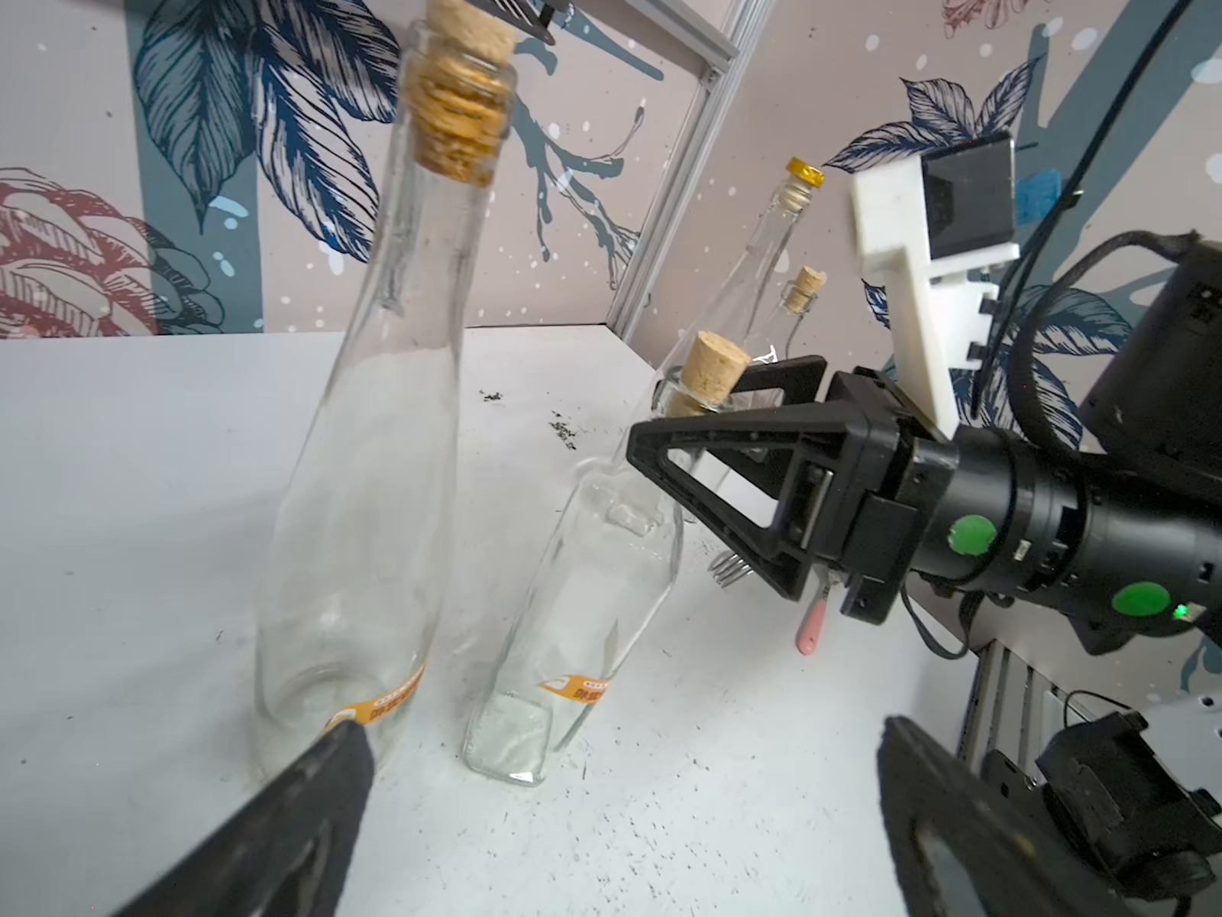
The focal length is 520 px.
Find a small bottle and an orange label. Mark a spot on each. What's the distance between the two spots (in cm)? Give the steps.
Small bottle: pixel (581, 603), depth ≈ 22.4 cm
Orange label: pixel (576, 691), depth ≈ 25.4 cm
Gap in the image plane ≈ 4.9 cm
Depth gap = 25.4 − 22.4 = 3.0 cm
Straight-line distance = √(gap in the image plane² + depth gap²) = √(4.9² + 3.0²) = 5.7 cm
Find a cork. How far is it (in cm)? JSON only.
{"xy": [710, 374], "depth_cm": 18.8}
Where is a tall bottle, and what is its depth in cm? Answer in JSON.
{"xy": [366, 477], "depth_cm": 16.8}
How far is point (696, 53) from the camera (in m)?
0.733
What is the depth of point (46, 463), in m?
0.340
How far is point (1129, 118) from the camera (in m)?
0.492
